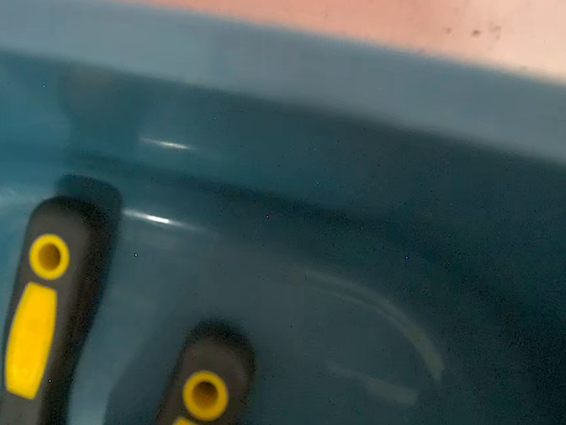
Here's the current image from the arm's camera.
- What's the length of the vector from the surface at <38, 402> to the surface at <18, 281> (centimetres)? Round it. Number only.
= 2
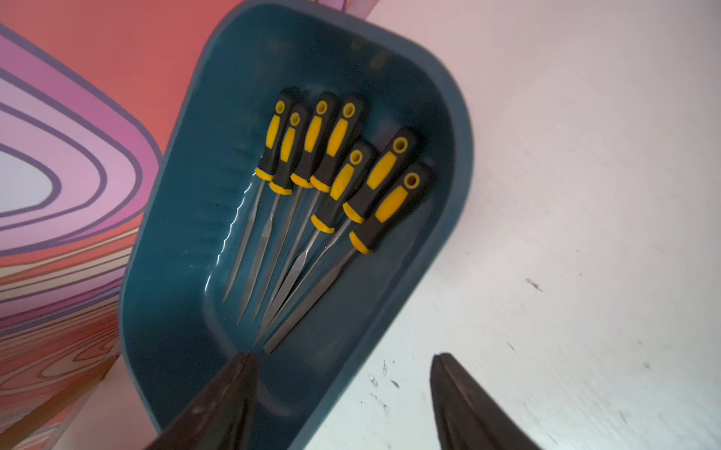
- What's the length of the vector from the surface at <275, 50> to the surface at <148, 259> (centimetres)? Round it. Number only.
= 17
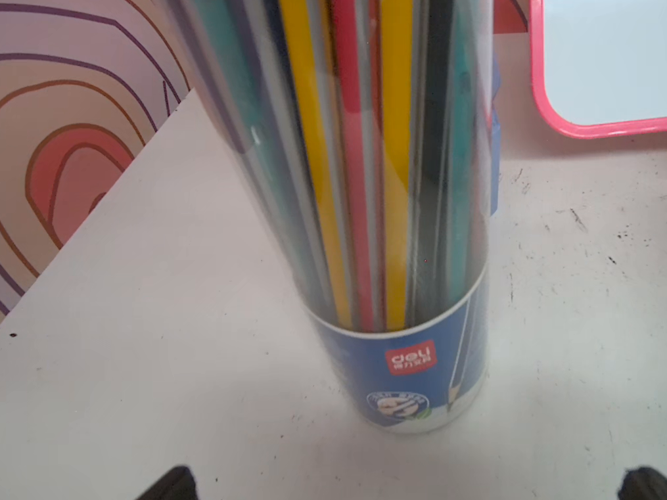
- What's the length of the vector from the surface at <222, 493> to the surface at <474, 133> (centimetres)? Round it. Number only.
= 16
